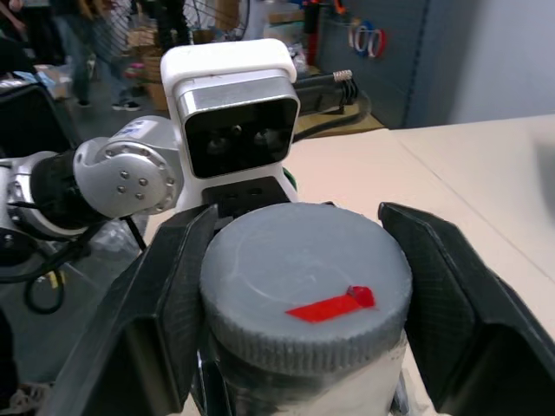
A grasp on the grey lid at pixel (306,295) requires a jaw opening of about 4 cm.
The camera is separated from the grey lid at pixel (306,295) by 7 cm.
